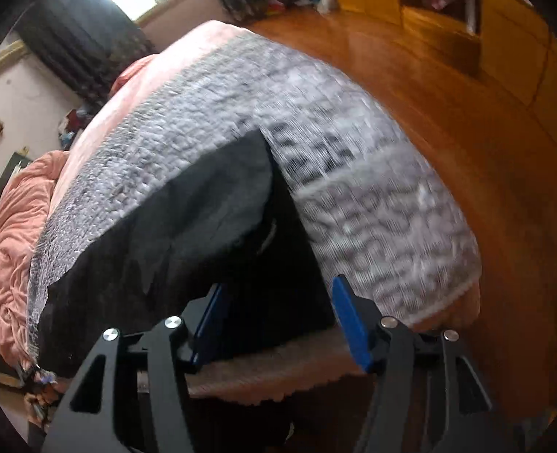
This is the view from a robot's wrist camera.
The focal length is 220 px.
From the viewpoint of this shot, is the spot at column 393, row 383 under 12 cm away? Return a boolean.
True
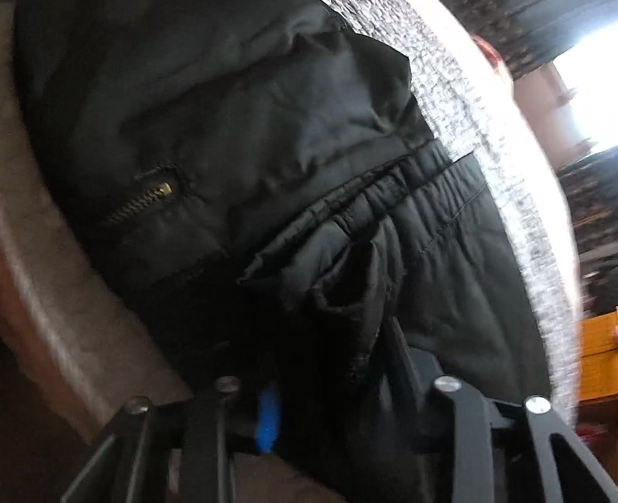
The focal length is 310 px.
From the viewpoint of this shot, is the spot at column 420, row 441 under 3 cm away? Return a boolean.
False
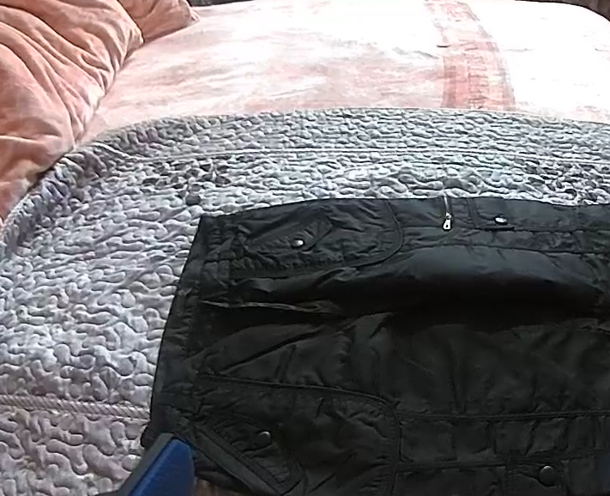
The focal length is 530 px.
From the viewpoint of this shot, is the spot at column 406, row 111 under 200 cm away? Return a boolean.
True
